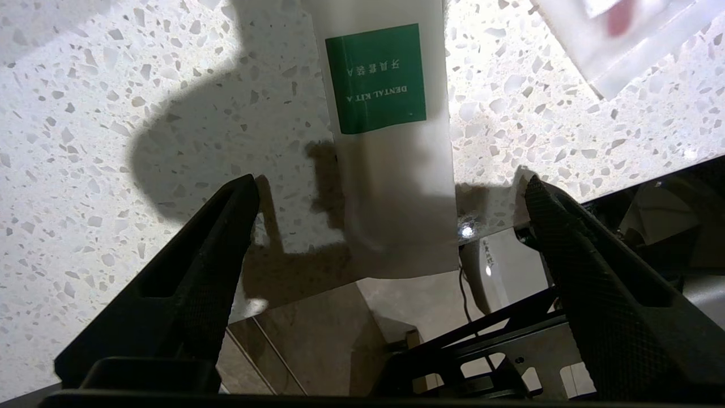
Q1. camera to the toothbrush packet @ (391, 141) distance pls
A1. Somewhere near 4.7 inches.

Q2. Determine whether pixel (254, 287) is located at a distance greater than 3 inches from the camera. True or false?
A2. True

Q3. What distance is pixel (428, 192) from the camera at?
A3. Maybe 5.1 inches.

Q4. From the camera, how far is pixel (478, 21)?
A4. That's 4.4 inches.

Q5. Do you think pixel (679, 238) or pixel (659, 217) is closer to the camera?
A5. Pixel (679, 238) is closer.

